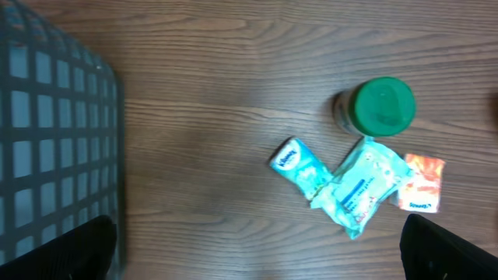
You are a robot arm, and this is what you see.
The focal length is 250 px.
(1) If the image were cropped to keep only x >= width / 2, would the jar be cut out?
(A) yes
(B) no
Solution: B
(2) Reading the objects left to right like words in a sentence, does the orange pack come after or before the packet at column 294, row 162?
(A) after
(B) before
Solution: A
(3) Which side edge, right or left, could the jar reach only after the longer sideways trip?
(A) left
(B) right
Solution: A
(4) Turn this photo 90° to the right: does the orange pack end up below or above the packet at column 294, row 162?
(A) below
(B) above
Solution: A
